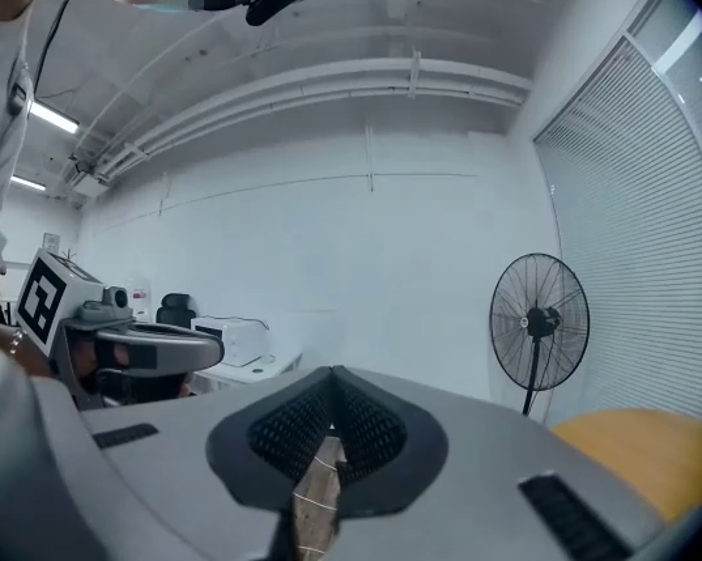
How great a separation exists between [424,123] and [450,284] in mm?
1504

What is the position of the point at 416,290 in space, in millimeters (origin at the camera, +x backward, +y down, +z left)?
(-1499, 81, -497)

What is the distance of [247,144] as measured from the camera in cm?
173.3

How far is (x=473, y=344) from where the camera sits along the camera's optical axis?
1.434 meters

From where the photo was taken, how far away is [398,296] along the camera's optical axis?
151.1cm

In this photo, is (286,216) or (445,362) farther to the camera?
(286,216)

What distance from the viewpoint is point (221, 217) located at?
5.624 ft

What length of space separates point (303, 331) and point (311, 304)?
23.8cm

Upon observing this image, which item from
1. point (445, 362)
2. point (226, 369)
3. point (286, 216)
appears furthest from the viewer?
point (286, 216)

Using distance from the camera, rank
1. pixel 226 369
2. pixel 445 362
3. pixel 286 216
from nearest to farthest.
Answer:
pixel 226 369 → pixel 445 362 → pixel 286 216

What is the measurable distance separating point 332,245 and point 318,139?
1.084 metres

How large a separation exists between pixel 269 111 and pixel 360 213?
1.254m

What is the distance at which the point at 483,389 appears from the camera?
1.408 meters

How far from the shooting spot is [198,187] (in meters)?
1.782

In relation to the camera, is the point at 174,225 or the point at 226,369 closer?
the point at 226,369

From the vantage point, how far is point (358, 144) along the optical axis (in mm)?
1597

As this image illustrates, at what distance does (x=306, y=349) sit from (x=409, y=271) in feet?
3.388

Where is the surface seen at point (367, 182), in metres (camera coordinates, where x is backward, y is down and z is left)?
(-1.570, -0.820, -0.154)

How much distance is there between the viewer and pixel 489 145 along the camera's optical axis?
1465 mm

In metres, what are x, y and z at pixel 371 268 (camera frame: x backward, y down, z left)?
(-1.538, -0.090, -0.162)

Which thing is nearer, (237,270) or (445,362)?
(445,362)

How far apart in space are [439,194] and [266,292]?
1.680 m

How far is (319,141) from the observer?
64.59 inches
